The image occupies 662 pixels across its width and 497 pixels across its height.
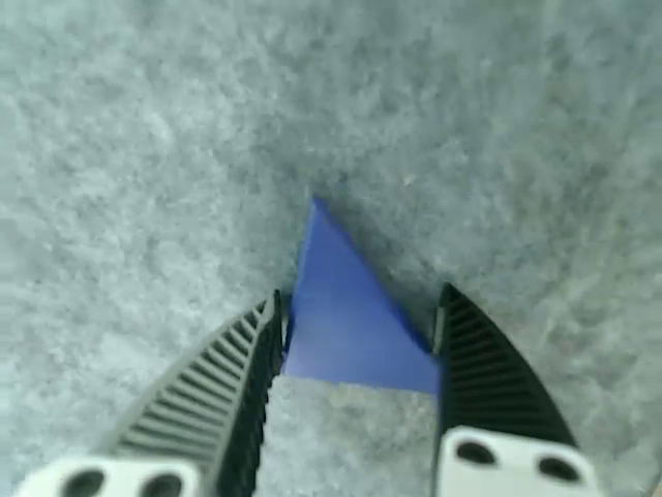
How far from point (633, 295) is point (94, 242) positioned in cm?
12.2

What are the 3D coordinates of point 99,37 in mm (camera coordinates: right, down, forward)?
(-37, -35, 80)

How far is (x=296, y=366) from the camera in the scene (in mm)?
108

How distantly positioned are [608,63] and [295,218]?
6.5 centimetres

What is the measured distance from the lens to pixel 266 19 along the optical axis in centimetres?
7.9

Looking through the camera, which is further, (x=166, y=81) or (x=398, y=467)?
(x=398, y=467)

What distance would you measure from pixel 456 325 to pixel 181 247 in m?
0.060

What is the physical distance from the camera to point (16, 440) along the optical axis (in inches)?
5.09

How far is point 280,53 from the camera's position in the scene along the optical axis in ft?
0.269

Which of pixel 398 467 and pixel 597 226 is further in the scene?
pixel 398 467

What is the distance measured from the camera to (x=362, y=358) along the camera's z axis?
0.106 meters

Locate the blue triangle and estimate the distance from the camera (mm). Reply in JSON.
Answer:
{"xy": [347, 311], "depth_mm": 101}

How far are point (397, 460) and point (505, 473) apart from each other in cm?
7.8

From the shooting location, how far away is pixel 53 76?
8.2 cm

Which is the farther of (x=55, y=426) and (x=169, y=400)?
(x=55, y=426)

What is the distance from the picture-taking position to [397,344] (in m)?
0.104

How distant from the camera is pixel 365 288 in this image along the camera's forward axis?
9.9 centimetres

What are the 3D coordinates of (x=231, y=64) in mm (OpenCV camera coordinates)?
(-16, -31, 83)
